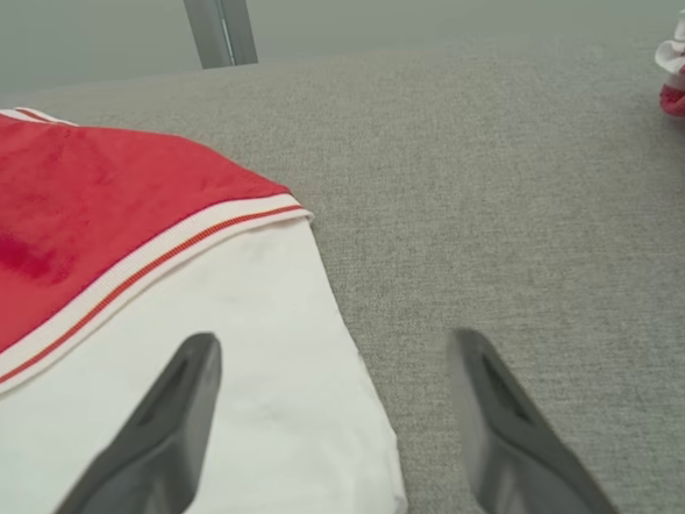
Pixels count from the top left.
- Quick one: depth of pixel (85, 111)? Answer in inches. Digits only.
= 14.2
- From pixel (85, 111), how far is pixel (451, 55)? Answer in inches. Digits only.
= 9.2
- Which of these is closer to the viewer: pixel (451, 55) or pixel (487, 250)?
= pixel (487, 250)
- Tell me the distance from the viewpoint to pixel (41, 211). Answer in inches. Digits only.
= 8.7
- How far off is pixel (648, 6) from whoever took this picture? Answer in inches. Digits only.
= 27.5
- Between pixel (142, 430) and pixel (455, 152), what's closest to the camera?
= pixel (142, 430)
- Estimate, in the real 3D scene, the distance from pixel (487, 250) to pixel (455, 152). Answer in inches. Digits only.
= 2.7
- what is distance between pixel (41, 211) and pixel (142, 430)
Answer in inches. Digits only.
= 6.8
